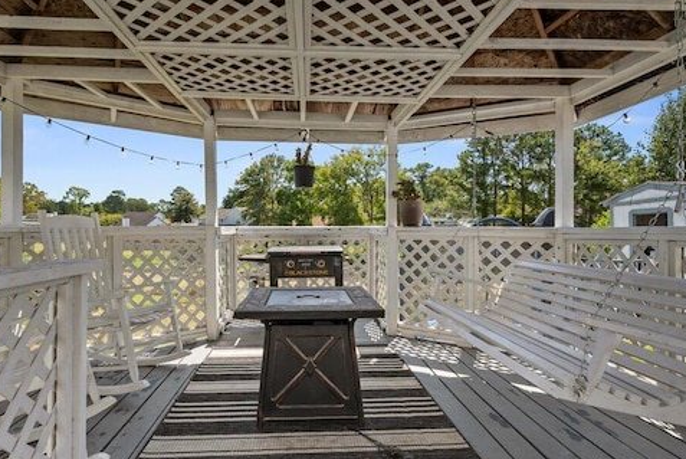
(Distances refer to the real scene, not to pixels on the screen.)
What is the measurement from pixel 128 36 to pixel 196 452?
2241mm

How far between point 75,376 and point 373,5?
2104 mm

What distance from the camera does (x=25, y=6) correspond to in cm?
272

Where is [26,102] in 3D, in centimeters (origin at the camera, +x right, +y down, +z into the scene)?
(-311, -124, 412)

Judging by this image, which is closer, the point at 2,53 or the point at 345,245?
the point at 2,53

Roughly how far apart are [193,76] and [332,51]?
110 cm

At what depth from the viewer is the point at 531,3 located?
2.37 metres

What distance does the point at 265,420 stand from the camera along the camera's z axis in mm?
2356

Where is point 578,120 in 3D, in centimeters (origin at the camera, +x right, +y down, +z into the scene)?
(232, -109, 435)

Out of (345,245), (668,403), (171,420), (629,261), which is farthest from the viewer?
(345,245)

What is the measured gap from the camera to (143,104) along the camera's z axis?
13.7 ft

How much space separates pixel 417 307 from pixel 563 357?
8.27 feet

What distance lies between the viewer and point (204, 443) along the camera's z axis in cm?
219

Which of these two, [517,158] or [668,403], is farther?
[517,158]

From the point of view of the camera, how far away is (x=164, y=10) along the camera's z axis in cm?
218

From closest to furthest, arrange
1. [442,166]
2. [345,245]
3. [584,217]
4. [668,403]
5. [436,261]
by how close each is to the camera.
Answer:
[668,403] < [436,261] < [345,245] < [584,217] < [442,166]

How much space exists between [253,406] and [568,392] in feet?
5.71

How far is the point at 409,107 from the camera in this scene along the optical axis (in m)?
3.95

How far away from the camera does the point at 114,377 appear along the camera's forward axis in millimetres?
3210

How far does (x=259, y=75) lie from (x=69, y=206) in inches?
623

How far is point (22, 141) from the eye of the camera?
11.5 feet

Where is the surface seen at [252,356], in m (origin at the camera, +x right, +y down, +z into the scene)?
(-0.76, 1.05, 3.64)

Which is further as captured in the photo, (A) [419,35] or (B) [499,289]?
(B) [499,289]
